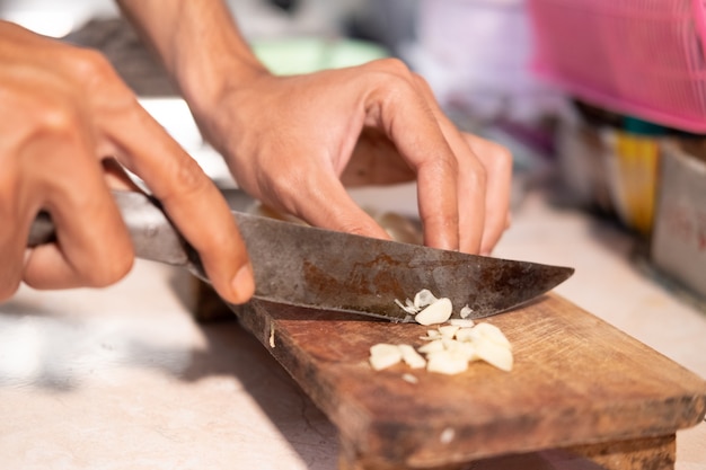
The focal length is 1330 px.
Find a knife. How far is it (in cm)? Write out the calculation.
Position in the image: (338, 263)
Endpoints: (36, 222), (568, 276)
Apparent size = √((568 − 36)² + (276 − 222)²) = 535 px
Actual size ≈ 27.0 cm
Depth = focal length × actual size / apparent size = 1330 × 27.0 / 535 = 67.1 cm
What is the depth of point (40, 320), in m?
0.83
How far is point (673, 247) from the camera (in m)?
0.88
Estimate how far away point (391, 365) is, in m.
0.63
